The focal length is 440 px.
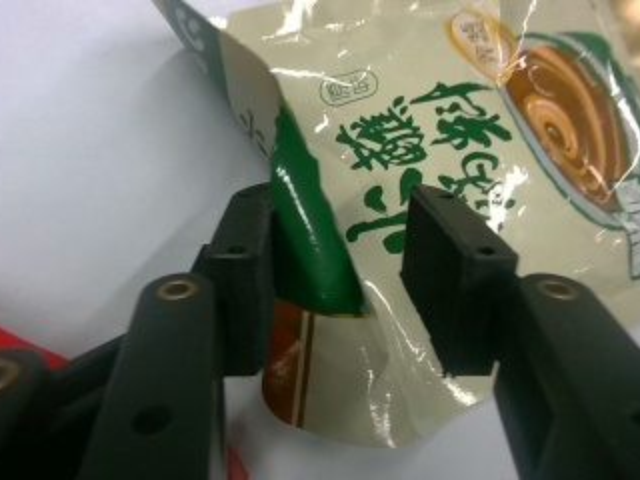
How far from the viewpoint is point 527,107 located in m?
0.142

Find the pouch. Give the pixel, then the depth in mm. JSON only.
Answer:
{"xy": [489, 131], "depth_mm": 127}

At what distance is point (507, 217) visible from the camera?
122mm

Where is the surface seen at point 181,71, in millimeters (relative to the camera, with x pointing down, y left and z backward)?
(-50, 41, -126)

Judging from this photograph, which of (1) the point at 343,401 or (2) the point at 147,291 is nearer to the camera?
(2) the point at 147,291

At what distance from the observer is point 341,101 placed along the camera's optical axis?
11.1 centimetres

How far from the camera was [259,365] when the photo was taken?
7.7 cm

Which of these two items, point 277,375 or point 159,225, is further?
point 159,225

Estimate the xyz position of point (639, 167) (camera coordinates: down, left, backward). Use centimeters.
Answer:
(-2.5, -11.1, -15.2)

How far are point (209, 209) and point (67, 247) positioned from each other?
0.037m

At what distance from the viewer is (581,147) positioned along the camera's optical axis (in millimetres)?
146

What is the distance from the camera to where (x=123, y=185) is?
4.53 inches

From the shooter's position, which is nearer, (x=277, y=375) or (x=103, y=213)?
(x=277, y=375)

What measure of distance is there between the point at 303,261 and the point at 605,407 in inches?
2.17

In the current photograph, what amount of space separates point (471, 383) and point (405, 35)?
10.3cm

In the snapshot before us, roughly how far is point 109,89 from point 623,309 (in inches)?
6.75

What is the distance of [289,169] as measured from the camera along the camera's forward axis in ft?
0.296

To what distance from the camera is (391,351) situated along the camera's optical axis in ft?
0.310
